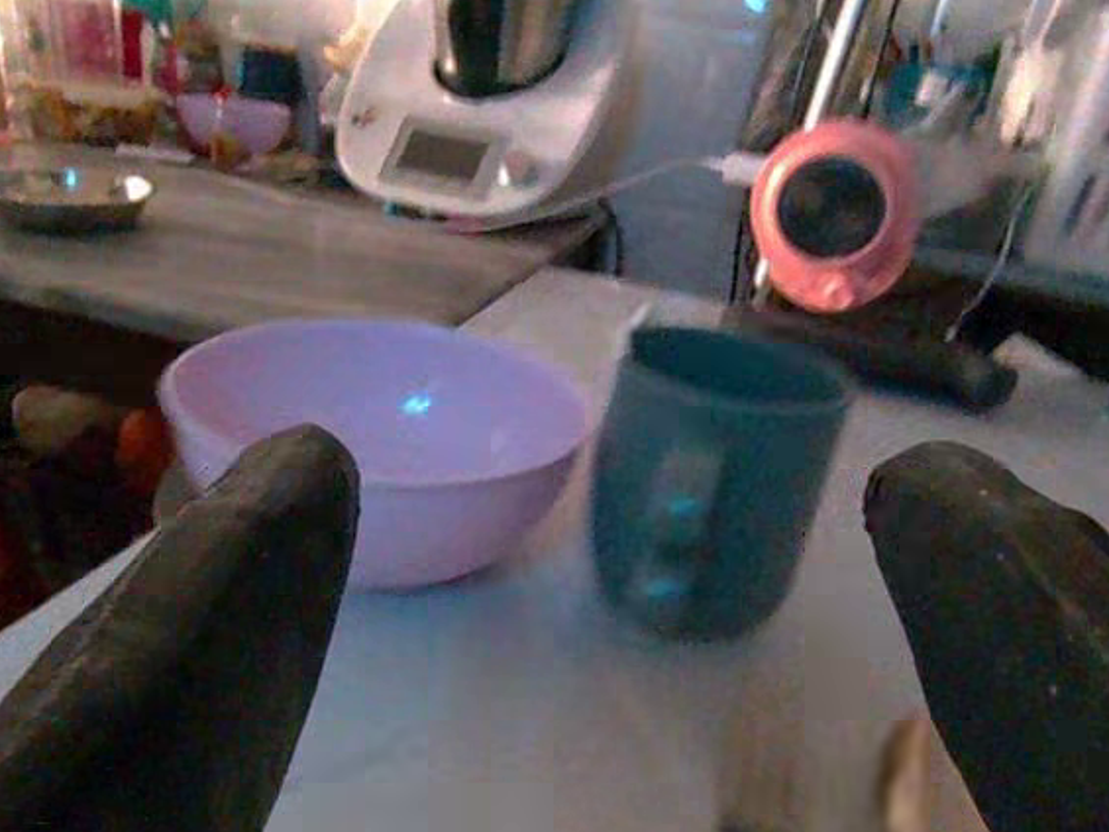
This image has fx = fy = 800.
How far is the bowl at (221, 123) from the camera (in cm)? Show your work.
Physical size ≈ 12.1 cm
Edge pixels: (180, 122), (286, 126)
Size in pixels = √((286 - 180)² + (126 - 122)²) = 106 px
Depth = focal length · physical size / size in pixels = 800 · 12.1 / 106 = 91.3 cm
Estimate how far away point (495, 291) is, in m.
0.624
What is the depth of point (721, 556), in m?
0.231
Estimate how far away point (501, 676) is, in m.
0.232
